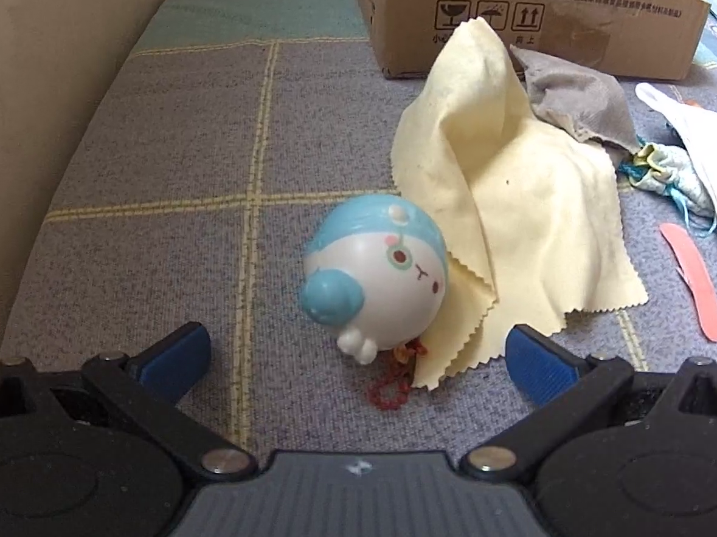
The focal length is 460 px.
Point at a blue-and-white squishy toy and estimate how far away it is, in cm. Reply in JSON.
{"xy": [379, 277], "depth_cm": 12.2}
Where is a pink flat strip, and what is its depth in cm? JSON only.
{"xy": [692, 280], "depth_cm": 16.3}
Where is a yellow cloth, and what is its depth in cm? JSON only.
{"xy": [509, 213], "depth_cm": 17.8}
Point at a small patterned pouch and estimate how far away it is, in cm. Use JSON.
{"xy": [668, 171], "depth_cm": 18.9}
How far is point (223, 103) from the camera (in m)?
0.248
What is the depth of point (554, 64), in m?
0.216
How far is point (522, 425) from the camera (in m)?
0.068
